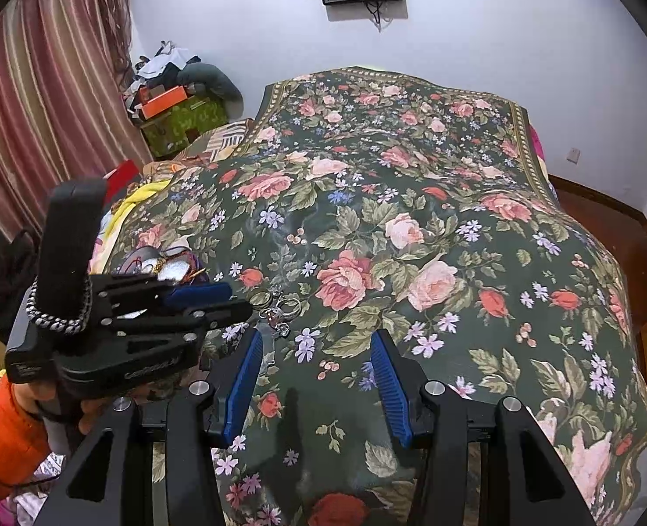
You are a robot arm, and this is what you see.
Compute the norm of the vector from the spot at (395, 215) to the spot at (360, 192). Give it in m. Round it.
0.05 m

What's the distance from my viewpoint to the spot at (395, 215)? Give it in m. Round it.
0.23 m

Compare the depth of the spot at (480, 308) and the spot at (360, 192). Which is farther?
the spot at (360, 192)

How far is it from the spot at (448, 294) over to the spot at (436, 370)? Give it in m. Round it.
0.05 m

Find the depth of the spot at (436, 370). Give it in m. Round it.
0.12 m

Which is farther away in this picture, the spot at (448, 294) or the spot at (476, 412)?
the spot at (448, 294)

